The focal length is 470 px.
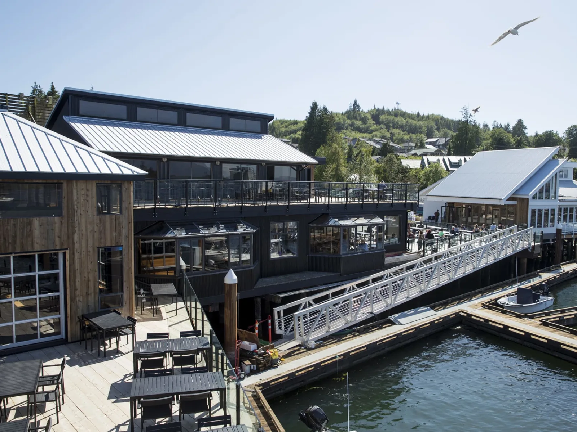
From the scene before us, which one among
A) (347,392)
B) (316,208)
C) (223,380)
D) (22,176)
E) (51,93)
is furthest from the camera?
(51,93)

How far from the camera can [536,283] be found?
28.4m

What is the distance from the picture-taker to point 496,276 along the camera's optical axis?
3136 cm

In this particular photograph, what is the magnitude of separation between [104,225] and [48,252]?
5.16ft

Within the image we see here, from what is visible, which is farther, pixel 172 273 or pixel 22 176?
pixel 172 273

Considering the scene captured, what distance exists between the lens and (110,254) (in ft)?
45.6

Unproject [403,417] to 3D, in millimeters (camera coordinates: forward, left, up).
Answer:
(14340, -3511, -6172)

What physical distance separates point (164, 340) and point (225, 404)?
104 inches

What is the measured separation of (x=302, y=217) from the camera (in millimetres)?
21803

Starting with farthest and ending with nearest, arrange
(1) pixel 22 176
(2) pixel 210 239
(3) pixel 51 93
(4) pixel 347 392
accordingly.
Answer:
(3) pixel 51 93 > (2) pixel 210 239 > (4) pixel 347 392 > (1) pixel 22 176

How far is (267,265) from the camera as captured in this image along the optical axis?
21.0m

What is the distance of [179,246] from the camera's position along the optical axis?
17.4m

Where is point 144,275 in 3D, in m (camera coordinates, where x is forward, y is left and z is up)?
(17.35, 5.23, -2.18)

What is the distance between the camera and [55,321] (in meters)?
13.0

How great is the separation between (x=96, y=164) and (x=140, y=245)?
4658 mm

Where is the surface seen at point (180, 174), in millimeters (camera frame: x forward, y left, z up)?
(21572, 4871, 1883)

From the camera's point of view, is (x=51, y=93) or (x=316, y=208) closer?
(x=316, y=208)

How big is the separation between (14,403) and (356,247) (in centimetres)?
1603

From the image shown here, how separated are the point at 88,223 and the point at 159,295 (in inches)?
133

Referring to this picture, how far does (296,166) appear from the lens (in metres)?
25.7

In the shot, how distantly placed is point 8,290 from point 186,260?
638 centimetres

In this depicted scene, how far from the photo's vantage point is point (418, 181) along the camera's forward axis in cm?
6510

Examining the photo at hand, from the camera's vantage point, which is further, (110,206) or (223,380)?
(110,206)
